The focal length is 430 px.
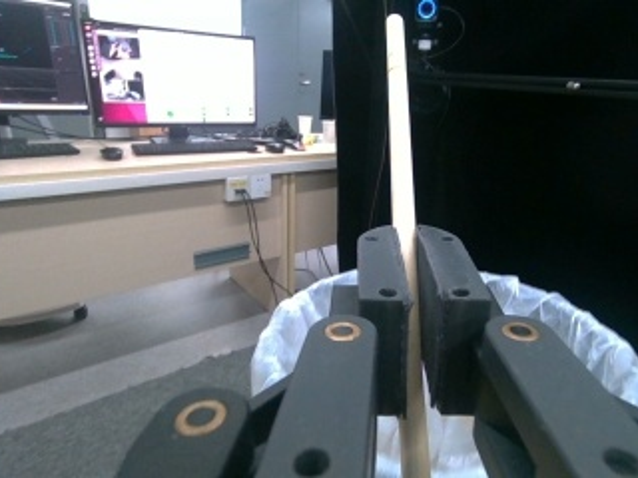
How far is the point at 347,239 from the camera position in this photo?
1.573m

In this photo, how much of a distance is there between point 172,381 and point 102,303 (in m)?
0.723

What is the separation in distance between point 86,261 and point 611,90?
1.508 m

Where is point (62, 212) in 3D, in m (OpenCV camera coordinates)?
(-0.730, -0.077, 1.313)

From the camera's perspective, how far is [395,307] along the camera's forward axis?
0.079m

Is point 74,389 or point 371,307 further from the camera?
point 74,389

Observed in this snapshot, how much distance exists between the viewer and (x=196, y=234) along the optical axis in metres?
1.556

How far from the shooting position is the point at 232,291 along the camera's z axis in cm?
218.1

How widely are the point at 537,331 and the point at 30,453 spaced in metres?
1.553

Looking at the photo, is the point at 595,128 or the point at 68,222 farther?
the point at 68,222

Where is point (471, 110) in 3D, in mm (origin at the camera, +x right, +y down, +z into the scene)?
(469, -395, 1288)

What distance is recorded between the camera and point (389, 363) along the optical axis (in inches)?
3.18

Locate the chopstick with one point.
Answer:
[397, 128]

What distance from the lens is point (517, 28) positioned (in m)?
1.114

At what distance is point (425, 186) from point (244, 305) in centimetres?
103.9

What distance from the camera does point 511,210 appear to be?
4.054 ft

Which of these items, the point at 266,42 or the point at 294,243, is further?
the point at 266,42

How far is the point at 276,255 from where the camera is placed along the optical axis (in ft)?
5.784
